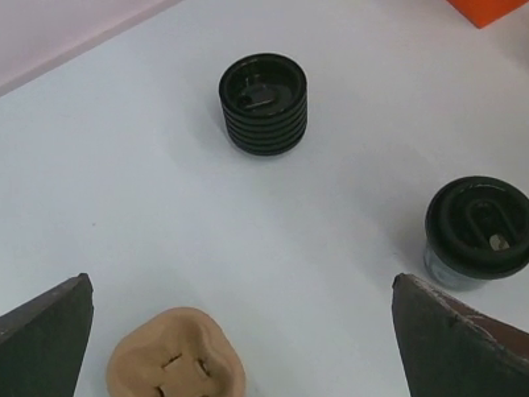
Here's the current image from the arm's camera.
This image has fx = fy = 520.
### For lining up with the lid at (483, 224), which lateral direction is correct for the gripper?
right

### So if the arm pushes the gripper 0.1 m forward, do the fingertips end up past the lid at (483, 224) or not? (Y/N)
N

